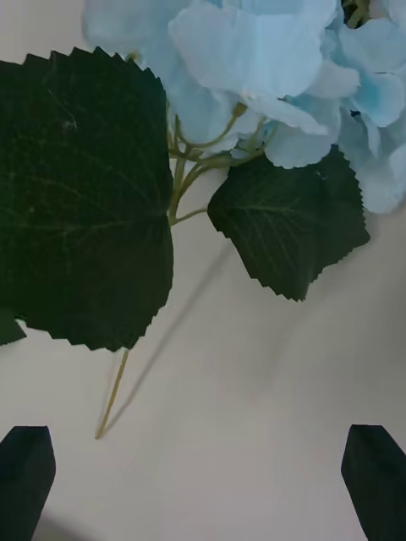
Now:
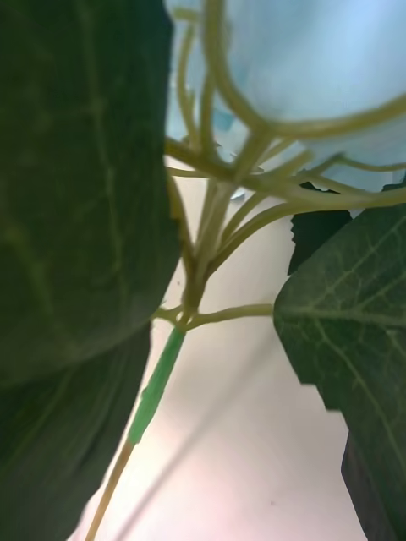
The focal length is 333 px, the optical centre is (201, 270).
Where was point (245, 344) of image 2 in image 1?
[205, 255]
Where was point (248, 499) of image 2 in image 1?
[212, 349]
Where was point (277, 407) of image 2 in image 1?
[226, 291]
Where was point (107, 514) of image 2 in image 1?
[127, 371]
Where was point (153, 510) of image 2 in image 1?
[155, 364]
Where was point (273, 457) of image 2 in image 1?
[225, 322]
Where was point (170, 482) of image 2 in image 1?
[165, 345]
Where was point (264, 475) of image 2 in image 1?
[221, 333]
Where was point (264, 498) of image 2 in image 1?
[221, 347]
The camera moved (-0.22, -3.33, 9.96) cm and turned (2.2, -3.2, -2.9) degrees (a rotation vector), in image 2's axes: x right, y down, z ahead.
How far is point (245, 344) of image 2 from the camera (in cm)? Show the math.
Match in image 1: (205, 255)
Lens distortion: small
With the camera's turn undone = (205, 255) rotated by (-2.2, 3.2, 2.9) degrees = (224, 268)
Shift in y = 268 - 344 = -76 px
Pixels from centre = 268 - 270 = -2 px
Depth = (focal length × move down - pixels from centre × move ahead) / shift = (333 × (-3.33) - (-2) × 9.96) / (-76) = (-1108.89 - (-19.92)) / (-76) = -1088.97 / (-76) = 14.3 cm
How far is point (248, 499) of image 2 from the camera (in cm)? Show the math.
Match in image 1: (212, 349)
Lens distortion: small
With the camera's turn undone = (212, 349) rotated by (-2.2, 3.2, 2.9) degrees = (226, 364)
Shift in y = 364 - 499 = -135 px
Pixels from centre = 364 - 270 = 94 px
Depth = (focal length × move down - pixels from centre × move ahead) / shift = (333 × (-3.33) - 94 × 9.96) / (-135) = (-1108.89 - 936.24) / (-135) = -2045.13 / (-135) = 15.1 cm
